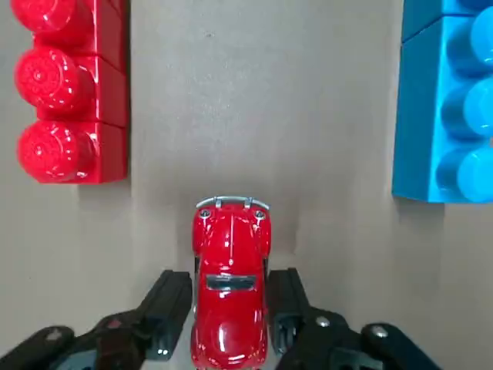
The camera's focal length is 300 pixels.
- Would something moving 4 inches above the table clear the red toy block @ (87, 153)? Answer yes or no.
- yes
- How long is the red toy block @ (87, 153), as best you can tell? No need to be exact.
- 2 inches
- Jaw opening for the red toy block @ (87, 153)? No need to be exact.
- 1 inch
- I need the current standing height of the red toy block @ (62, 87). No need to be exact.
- 2 inches
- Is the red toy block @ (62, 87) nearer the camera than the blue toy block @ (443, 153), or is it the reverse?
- the red toy block
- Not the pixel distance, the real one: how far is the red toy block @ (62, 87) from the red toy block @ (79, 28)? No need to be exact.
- 1 inch
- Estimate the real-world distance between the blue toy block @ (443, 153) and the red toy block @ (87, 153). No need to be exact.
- 7 inches
